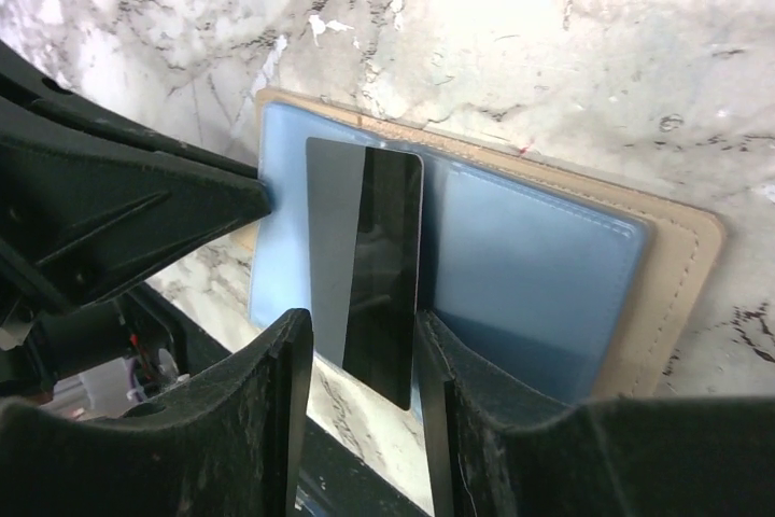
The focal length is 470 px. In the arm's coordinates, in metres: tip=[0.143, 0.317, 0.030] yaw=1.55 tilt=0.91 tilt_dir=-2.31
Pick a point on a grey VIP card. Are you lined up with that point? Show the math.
Grey VIP card: at (365, 180)
Going straight down, the gripper lands at: (381, 312)
Offset right in the image: about -0.007 m
Offset up in the image: about 0.043 m
Image right, in the arm's axes = (cos(yaw), sin(yaw)) = (cos(1.55), sin(1.55)) = (0.021, 1.000)
Image up, in the arm's axes = (-sin(yaw), cos(yaw)) = (-1.000, 0.021)
Move = offset right * image right + offset up * image up = -0.007 * (0.021, 1.000) + 0.043 * (-1.000, 0.021) = (-0.043, -0.006) m
Goal = tip + move = (0.143, 0.317) + (-0.043, -0.006) = (0.100, 0.311) m
Length of the move = sqrt((-0.043)^2 + (-0.006)^2) = 0.043 m
Lined up (within 0.02 m)? 0.043 >= 0.02, so no
